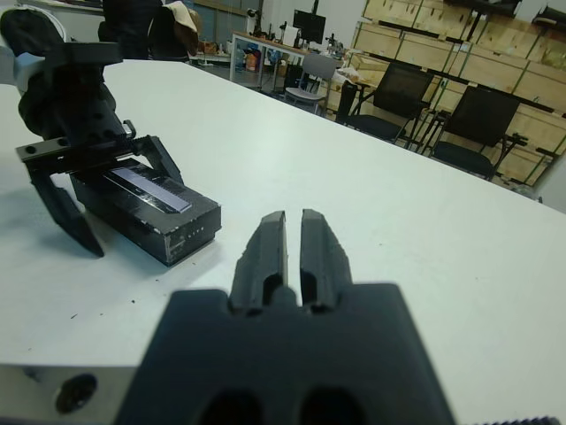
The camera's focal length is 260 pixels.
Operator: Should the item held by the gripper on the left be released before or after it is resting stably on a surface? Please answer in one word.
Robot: After
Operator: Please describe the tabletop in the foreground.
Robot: It is a broad, plain white surface.
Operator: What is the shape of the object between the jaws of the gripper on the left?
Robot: It is a rectangular block shape, longer than it is tall.
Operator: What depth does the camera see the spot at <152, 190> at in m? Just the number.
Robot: 0.21
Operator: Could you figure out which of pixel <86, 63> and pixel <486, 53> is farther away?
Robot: pixel <486, 53>
